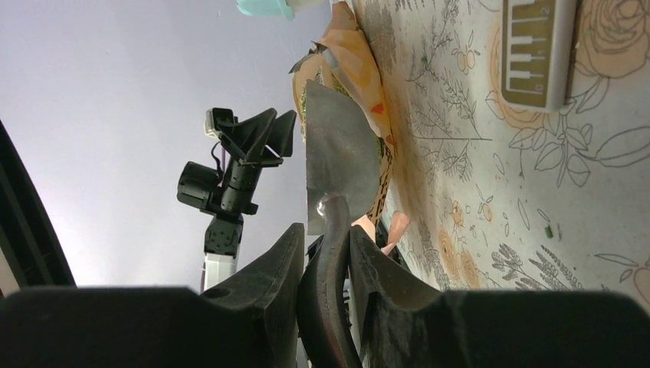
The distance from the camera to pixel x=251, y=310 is 5 centimeters.
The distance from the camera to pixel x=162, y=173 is 91 centimeters.
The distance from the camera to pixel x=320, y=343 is 10 centimeters.
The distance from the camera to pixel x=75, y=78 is 85 centimeters.
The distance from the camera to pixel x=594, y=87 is 9 centimeters.
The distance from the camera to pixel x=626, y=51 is 8 centimeters.
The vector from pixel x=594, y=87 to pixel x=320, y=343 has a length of 10 centimeters.
